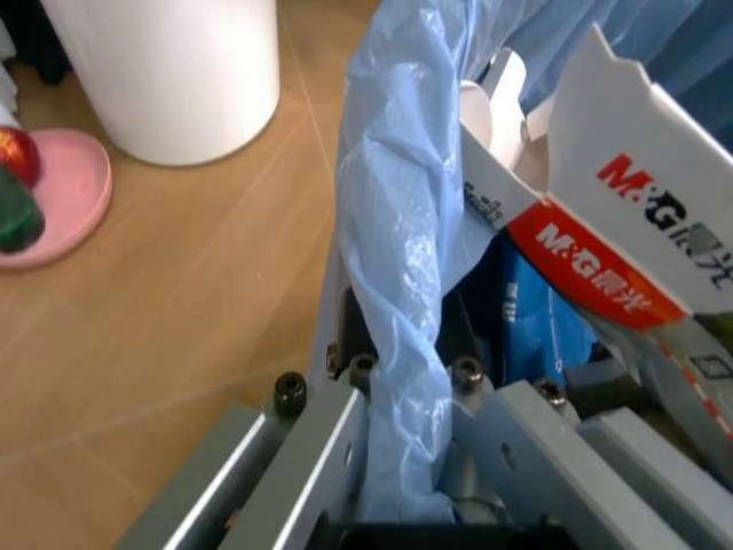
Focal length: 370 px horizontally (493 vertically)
Tell me which of point [215, 391] and point [266, 262] sits nearer to the lens. Format: JSON
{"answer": "point [215, 391]"}

Q: distance between point [24, 282] and point [215, 391] (inches)? Format: JSON
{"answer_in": 12.3}

Please report the distance between the lens and point [54, 395]. Use inches. Format: JSON
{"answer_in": 18.6}

